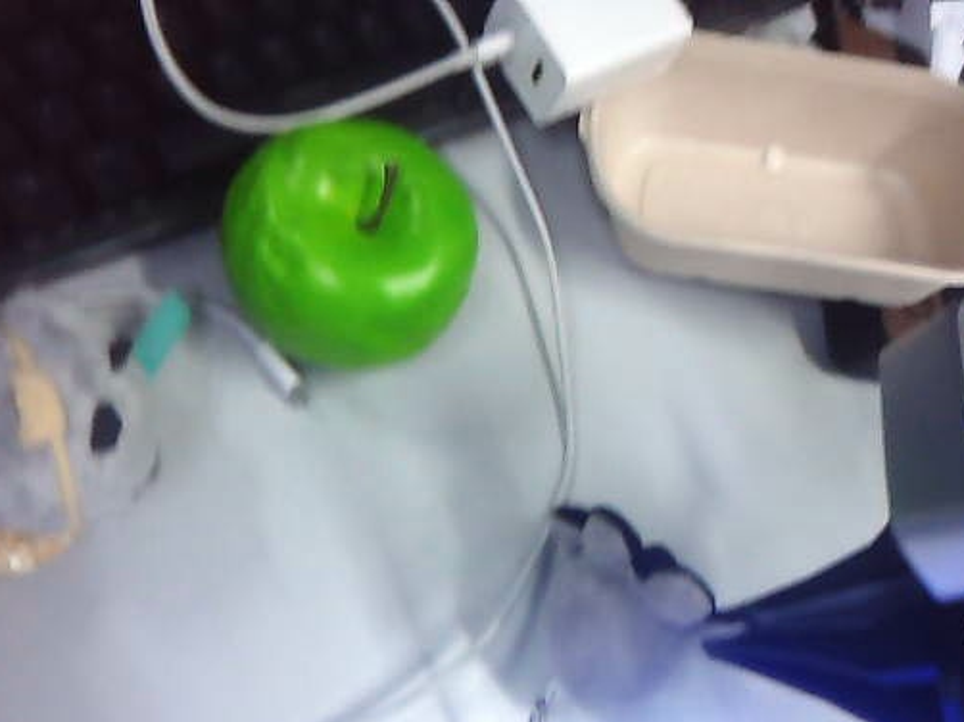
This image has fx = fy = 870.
### Can I get the width of the green apple? Measure in inches.
3.1

### What's the range from the camera to the green apple? Measure in inches.
10.6

